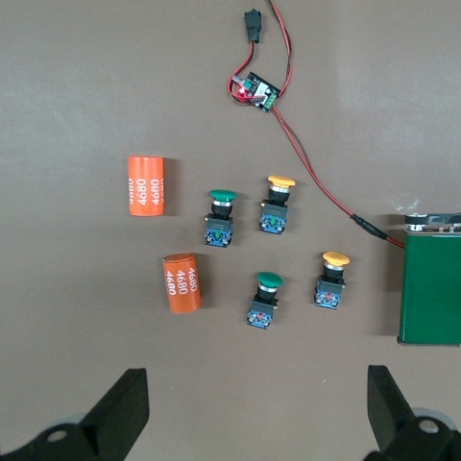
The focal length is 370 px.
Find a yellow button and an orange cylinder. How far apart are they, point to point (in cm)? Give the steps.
Yellow button: pixel (339, 259), depth: about 52.6 cm
Orange cylinder: pixel (147, 201), depth: about 50.5 cm
Gap across the image: about 27.6 cm
Depth gap = 52.6 - 50.5 = 2.1 cm
Distance = sqrt(gap across the image^2 + depth gap^2) = sqrt(27.6^2 + 2.1^2) = 27.7 cm
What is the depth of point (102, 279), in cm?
57.5
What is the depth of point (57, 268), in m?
0.573
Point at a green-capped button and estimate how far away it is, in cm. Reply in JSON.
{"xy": [268, 279], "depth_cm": 54.0}
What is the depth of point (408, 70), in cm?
50.4
